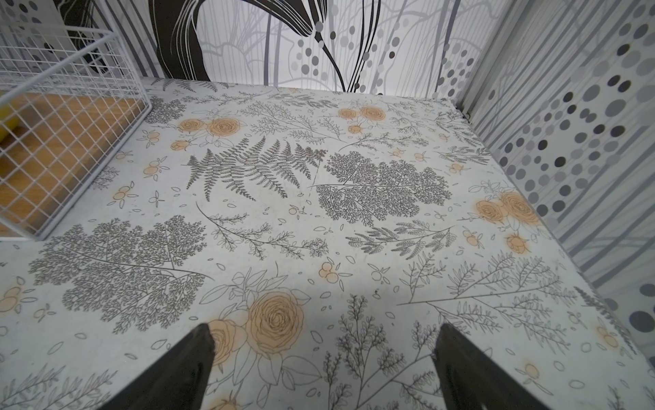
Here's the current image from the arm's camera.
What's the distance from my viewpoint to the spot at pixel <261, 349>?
The depth is 149 mm.
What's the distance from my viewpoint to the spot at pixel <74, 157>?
The depth is 217 mm.
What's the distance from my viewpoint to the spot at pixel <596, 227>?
The depth is 252 mm.
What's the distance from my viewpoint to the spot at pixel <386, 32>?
The depth is 362 mm.
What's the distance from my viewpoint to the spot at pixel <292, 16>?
The depth is 345 mm.
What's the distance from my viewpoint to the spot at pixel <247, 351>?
The depth is 148 mm.
